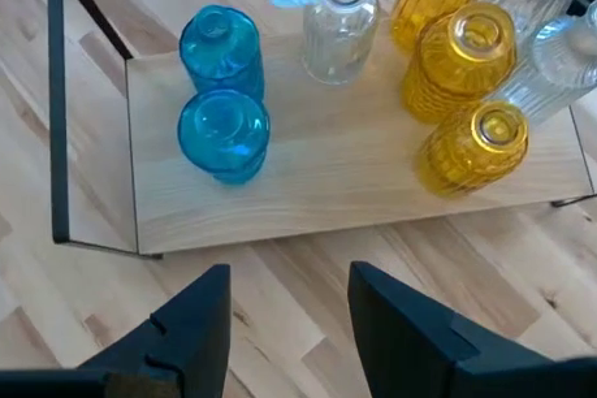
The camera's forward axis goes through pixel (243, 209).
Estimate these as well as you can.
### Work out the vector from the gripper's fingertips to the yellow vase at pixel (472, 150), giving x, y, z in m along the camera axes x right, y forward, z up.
(0.141, 0.181, 0.059)

